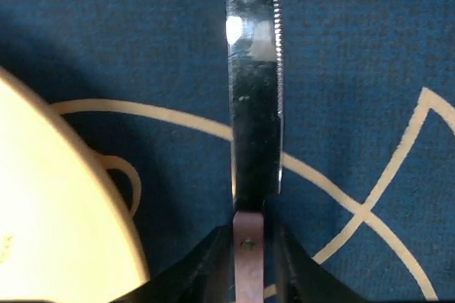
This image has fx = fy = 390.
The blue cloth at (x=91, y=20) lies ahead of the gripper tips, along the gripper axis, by 1.6 inches.
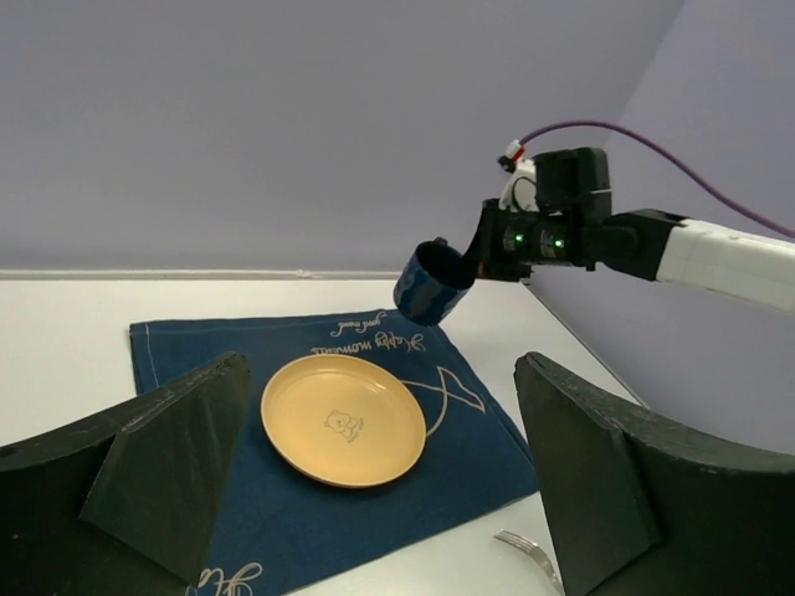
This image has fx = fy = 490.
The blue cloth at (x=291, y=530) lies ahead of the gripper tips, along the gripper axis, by 1.7 inches.
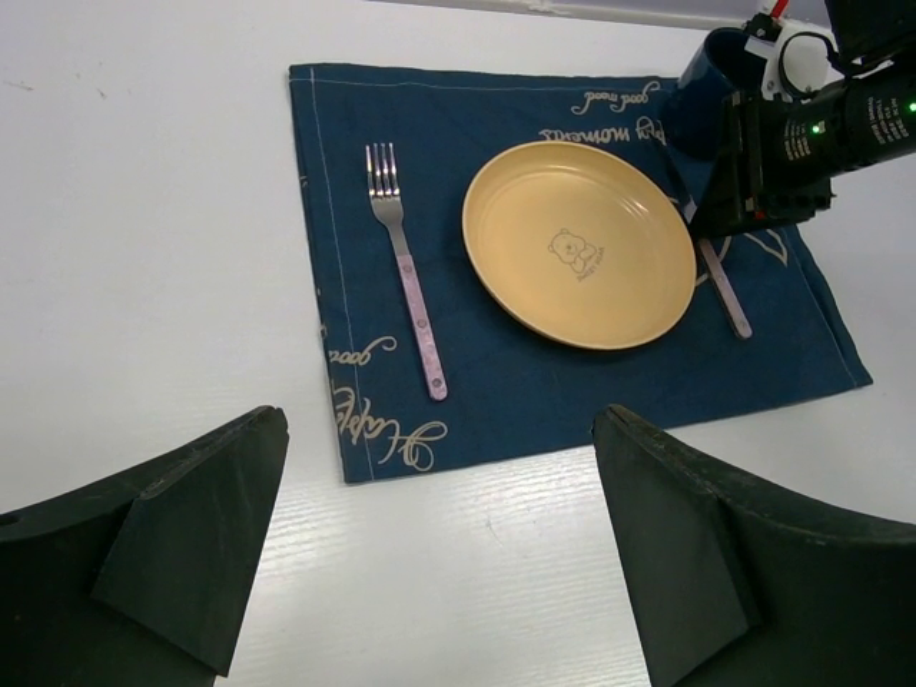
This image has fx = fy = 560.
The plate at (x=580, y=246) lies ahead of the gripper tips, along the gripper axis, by 11.2 inches.
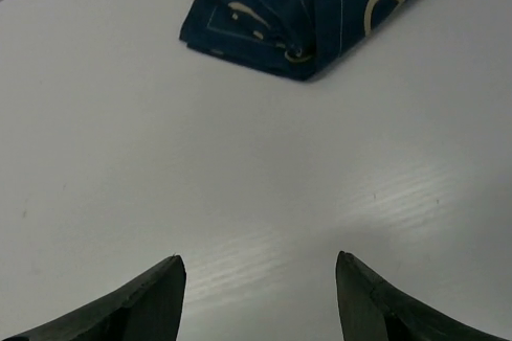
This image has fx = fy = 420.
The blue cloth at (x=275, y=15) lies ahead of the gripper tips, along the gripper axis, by 8.5 inches.
